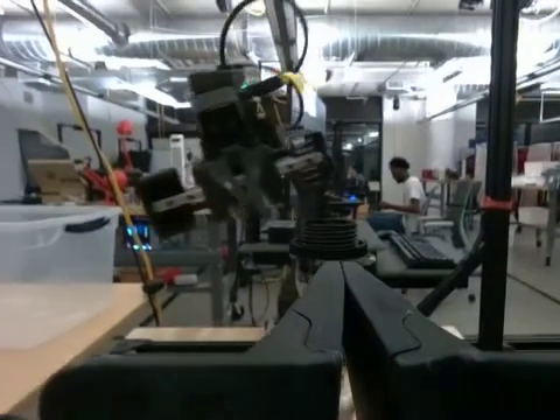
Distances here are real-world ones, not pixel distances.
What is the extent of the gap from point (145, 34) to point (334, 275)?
4990 millimetres

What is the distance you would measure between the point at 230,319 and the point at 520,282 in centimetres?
314.0

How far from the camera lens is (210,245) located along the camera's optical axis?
2.60 meters

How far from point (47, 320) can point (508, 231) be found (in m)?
0.94

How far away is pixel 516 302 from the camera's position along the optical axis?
10.892 feet

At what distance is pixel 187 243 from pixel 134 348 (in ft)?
6.46

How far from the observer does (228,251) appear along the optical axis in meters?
2.67

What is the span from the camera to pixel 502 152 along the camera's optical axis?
65.1cm

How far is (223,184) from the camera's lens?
354 mm

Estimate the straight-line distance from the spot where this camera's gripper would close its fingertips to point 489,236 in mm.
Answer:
668

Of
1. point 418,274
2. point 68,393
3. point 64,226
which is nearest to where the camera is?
point 68,393

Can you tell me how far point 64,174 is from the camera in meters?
2.49

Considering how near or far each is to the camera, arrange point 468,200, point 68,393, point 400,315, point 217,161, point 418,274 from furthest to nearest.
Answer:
point 468,200 > point 418,274 > point 217,161 > point 400,315 > point 68,393

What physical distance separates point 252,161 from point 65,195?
2530 mm

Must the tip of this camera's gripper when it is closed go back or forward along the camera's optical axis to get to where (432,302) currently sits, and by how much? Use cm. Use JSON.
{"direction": "forward", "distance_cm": 59.7}

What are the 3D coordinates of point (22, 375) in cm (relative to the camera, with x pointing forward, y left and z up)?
(69.2, 44.9, -28.9)

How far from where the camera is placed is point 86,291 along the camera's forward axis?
93.1 centimetres

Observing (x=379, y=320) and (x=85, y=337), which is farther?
(x=85, y=337)

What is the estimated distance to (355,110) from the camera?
5.77m

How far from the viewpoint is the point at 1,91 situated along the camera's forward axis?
17.619 feet

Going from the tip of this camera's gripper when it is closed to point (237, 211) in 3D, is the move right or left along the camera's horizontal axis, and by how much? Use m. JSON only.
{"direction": "left", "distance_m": 0.059}

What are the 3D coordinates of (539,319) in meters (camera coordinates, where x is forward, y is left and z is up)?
(2.957, -2.168, -0.912)

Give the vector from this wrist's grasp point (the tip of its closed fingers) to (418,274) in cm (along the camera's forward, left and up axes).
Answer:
(102.7, -40.9, -18.0)

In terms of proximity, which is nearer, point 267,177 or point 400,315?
point 400,315

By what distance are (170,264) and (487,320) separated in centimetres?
216.2

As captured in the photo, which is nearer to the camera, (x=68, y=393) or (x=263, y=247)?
(x=68, y=393)

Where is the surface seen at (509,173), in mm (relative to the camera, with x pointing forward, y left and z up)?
(655, -418, 67)
